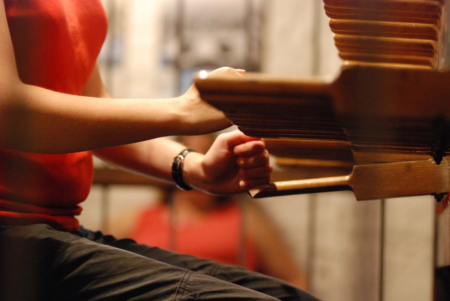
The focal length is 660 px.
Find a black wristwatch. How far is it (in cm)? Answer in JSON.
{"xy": [180, 170], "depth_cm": 97.3}
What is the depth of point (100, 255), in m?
0.782
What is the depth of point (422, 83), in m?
0.627
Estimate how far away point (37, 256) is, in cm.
78.0
